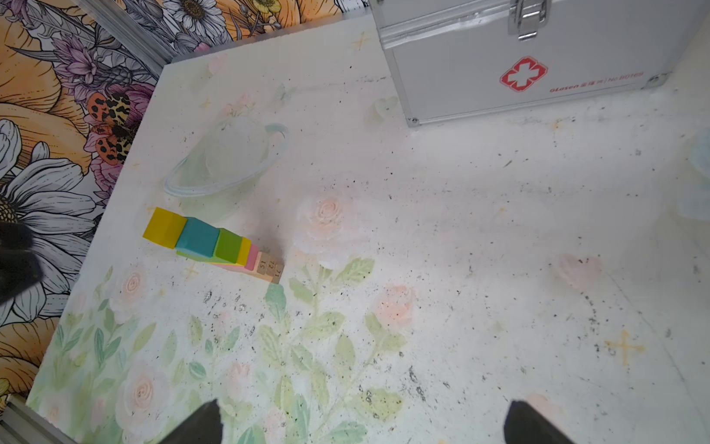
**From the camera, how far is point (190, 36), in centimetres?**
Close to 70.3 centimetres.

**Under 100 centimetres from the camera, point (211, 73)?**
Yes.

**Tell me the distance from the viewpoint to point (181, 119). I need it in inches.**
Roughly 24.6 inches from the viewpoint.

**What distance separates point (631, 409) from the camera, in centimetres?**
20.8 centimetres, roughly.

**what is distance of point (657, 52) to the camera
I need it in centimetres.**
Looks like 25.8 centimetres.

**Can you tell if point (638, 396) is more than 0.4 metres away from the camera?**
No.

